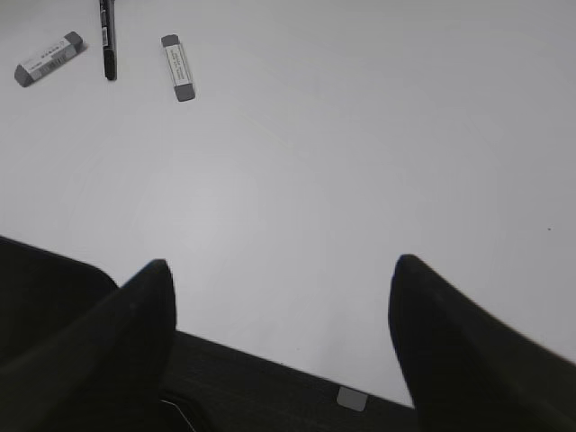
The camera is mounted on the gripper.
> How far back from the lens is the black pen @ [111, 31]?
401 millimetres
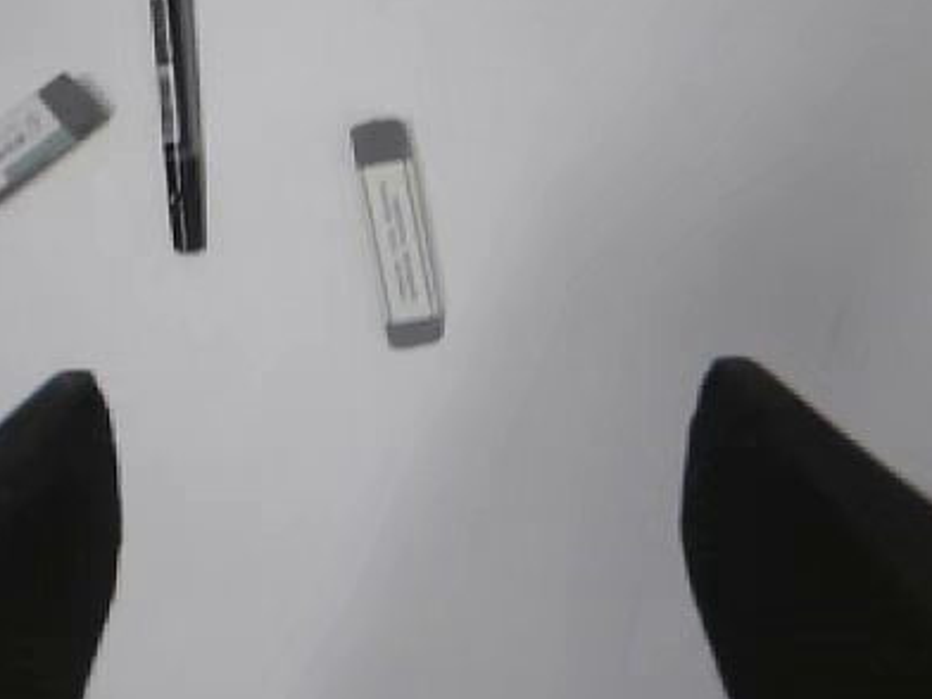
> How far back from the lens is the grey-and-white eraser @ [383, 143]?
314 millimetres
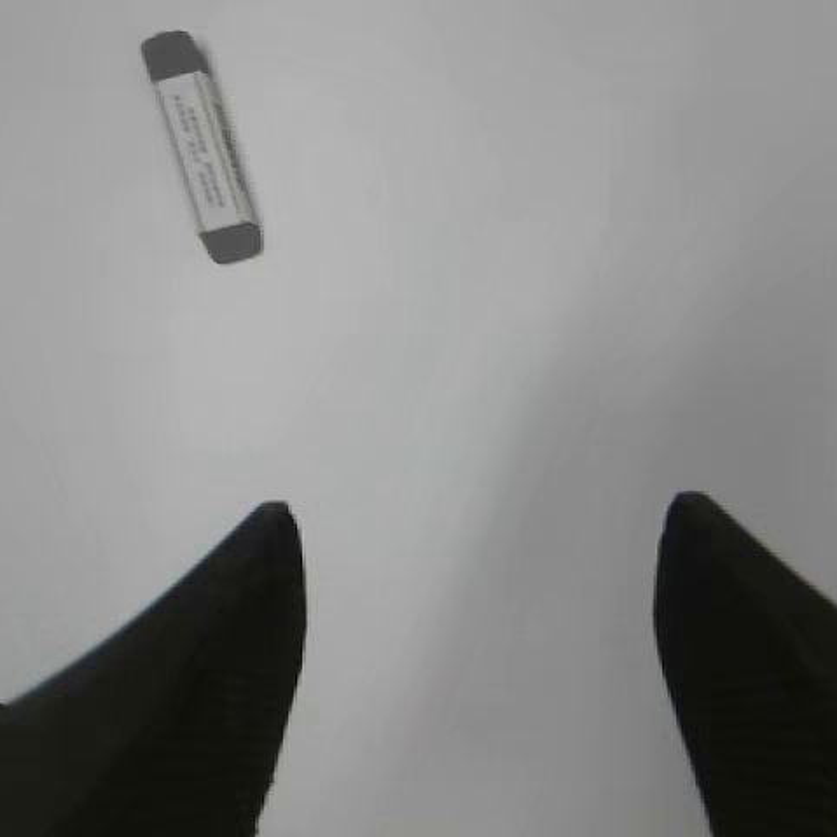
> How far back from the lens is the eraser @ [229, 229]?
251 millimetres
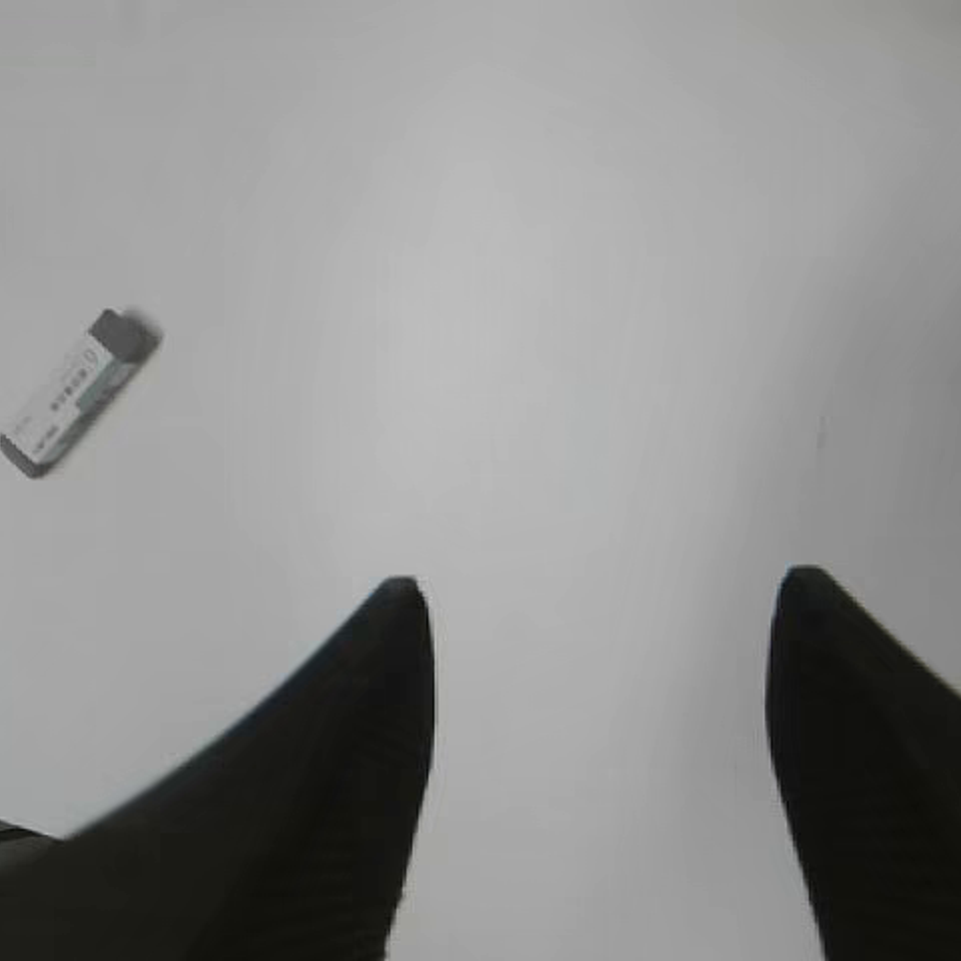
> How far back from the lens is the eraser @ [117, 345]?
304 millimetres
